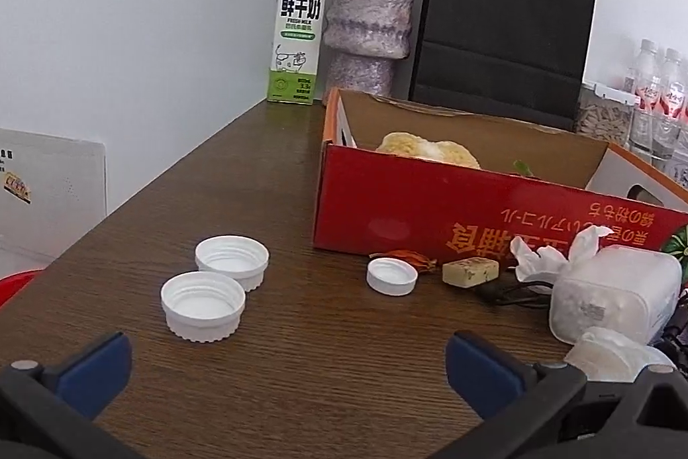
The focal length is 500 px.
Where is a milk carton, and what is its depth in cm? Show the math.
Position in the image: (297, 32)
Edges: (275, 28), (321, 33)
Apparent span = sqrt((321 - 275)^2 + (33 - 28)^2) = 46 px
Actual span ≈ 7.0 cm
Distance from the camera = focal length * actual span / apparent span = 500 * 7.0 / 46 = 76.1 cm
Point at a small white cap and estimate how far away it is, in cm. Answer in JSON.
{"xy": [391, 277], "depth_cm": 28.9}
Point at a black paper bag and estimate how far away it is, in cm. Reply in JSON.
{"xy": [509, 22], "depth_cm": 63.4}
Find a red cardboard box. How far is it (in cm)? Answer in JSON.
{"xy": [426, 207], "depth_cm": 29.7}
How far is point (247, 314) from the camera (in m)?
0.252
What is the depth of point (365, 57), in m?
0.694
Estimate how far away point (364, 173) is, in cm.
29.3
